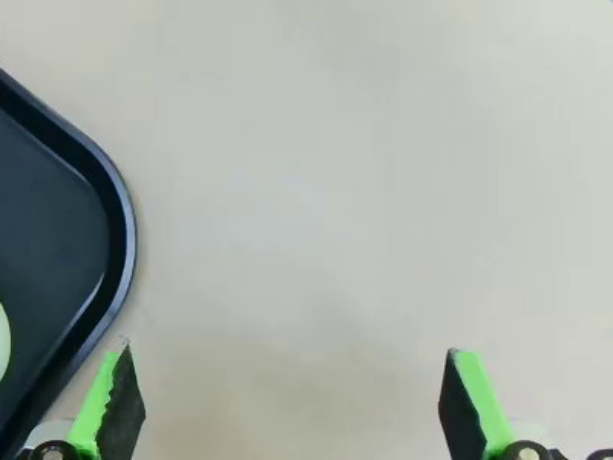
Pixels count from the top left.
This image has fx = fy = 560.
the surface at (388,335) z distance from camera (mm): 260
distance from camera to the surface at (580,115) (mm): 296
the surface at (550,350) → the surface at (580,115) length (mm): 135
the surface at (229,267) depth (mm): 250
camera-to-surface at (351,215) distance (mm): 264
the surface at (351,215) ↔ the surface at (388,335) distance (mm): 59
camera range to the surface at (550,350) (mm): 275
